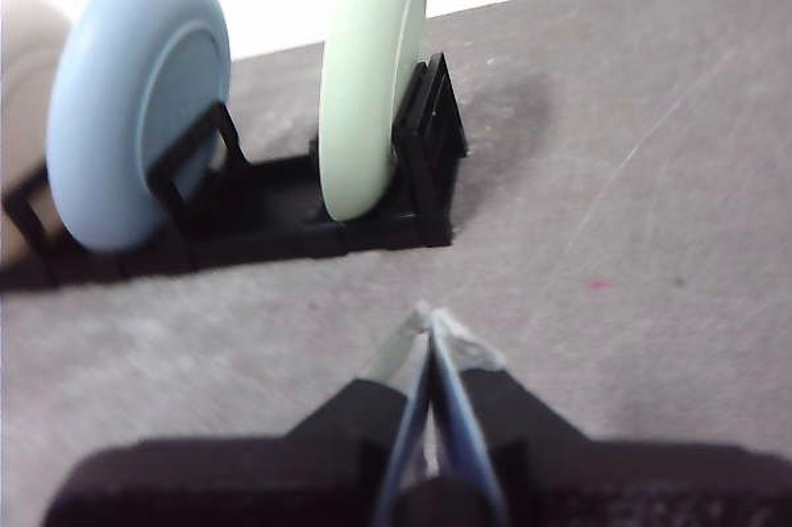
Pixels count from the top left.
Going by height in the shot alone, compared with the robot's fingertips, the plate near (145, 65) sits higher.
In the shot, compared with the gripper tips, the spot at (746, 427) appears lower.
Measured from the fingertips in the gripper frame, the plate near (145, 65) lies 15.9 centimetres left, 2.7 centimetres up and 22.4 centimetres forward.
